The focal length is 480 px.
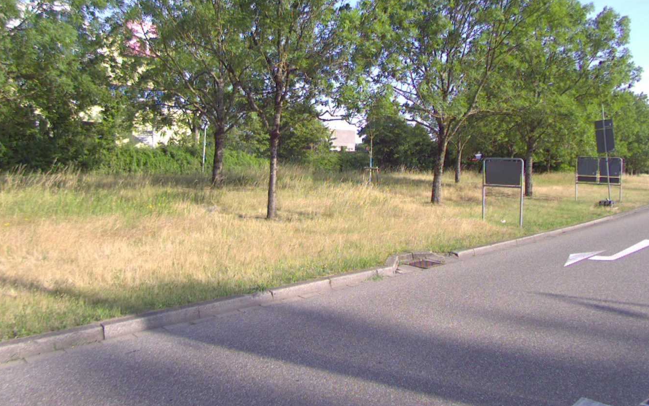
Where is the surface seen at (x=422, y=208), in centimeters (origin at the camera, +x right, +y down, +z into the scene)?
(308, 15, 1593)

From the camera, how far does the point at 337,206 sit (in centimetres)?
1438

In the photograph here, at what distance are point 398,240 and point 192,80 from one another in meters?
14.6

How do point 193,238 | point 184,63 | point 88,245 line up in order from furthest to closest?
point 184,63 → point 193,238 → point 88,245

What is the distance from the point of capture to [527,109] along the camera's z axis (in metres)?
20.5

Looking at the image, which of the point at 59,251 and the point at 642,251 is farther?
the point at 642,251

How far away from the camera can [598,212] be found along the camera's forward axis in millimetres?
16327

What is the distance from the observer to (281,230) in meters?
10.1

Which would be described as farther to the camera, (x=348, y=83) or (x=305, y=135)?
(x=305, y=135)

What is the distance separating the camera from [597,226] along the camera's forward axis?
1388 cm

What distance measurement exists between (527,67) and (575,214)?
481 inches

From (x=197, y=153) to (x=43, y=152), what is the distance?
987 cm

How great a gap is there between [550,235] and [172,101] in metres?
16.6

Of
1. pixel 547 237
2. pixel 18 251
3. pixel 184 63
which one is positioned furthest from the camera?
pixel 184 63

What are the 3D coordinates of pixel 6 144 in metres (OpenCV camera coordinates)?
(-17.17, -2.95, 24.18)

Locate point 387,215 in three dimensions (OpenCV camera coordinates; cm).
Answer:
(165, 32, 1340)

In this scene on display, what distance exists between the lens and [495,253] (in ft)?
30.2

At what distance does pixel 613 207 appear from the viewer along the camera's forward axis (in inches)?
721

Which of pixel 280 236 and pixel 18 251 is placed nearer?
pixel 18 251

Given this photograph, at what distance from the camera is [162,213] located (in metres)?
11.1

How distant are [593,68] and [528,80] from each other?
9.15 feet

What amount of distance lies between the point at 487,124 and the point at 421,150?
828 inches

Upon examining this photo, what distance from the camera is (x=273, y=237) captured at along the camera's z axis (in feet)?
28.8
